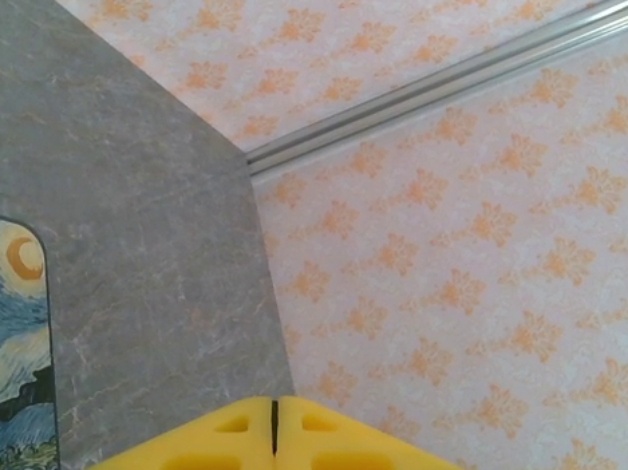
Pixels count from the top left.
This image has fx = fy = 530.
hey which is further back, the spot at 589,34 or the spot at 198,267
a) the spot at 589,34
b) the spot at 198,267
a
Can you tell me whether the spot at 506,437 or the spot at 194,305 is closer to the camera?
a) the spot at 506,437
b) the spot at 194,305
b
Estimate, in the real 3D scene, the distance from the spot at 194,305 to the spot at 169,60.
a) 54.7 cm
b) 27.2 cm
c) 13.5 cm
b
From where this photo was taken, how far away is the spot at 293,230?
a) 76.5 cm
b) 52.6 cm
a
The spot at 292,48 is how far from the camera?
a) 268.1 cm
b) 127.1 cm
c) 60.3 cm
c
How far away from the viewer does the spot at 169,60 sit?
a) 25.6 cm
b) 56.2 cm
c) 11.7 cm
b
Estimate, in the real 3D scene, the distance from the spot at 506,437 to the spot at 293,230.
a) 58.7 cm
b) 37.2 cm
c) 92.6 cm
b
